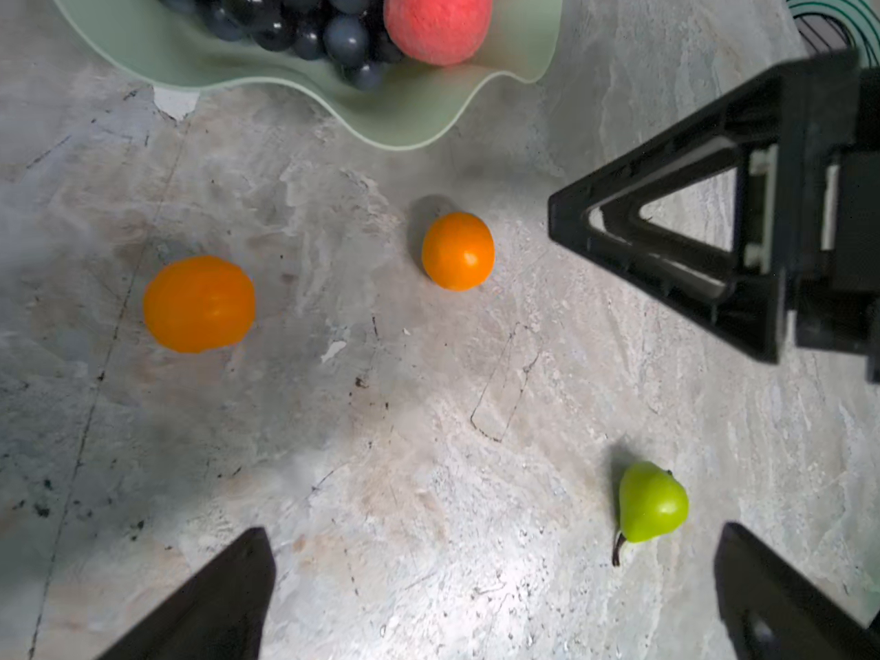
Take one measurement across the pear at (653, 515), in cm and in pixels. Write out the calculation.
Actual span ≈ 3.0 cm
Edges: (619, 512), (685, 518)
Apparent span = √((685 − 619)² + (518 − 512)²) = 66 px
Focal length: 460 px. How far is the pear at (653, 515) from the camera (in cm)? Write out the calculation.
Depth = focal length × actual span / apparent span = 460 × 3.0 / 66 = 20.9 cm
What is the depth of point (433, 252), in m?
0.20
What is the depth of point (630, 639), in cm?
22.4
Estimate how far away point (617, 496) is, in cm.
24.0
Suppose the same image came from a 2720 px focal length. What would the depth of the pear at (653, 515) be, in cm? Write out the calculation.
Depth = focal length × actual span / apparent span = 2720 × 3.0 / 66 = 123.6 cm
